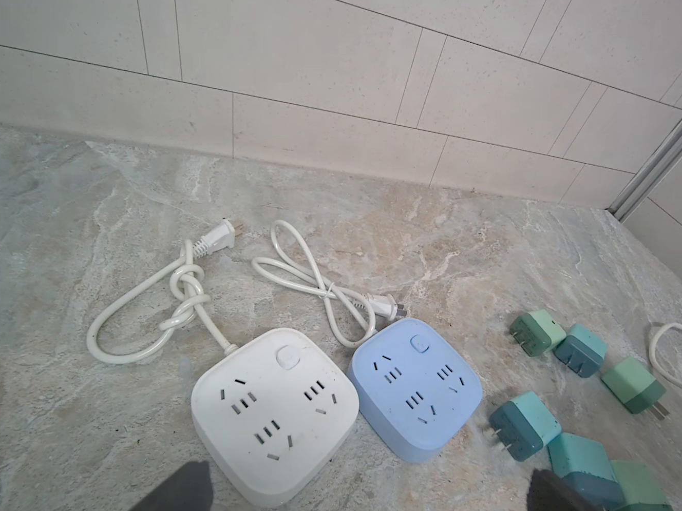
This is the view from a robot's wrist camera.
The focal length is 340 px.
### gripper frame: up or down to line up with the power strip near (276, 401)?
It's down in the gripper's frame.

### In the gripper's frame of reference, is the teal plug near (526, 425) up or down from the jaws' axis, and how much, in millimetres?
It's 143 millimetres down.

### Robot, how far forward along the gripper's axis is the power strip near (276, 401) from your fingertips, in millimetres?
120 millimetres ahead.

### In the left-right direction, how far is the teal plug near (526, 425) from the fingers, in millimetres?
133 millimetres right.

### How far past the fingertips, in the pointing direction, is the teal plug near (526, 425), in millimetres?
144 millimetres in the pointing direction.

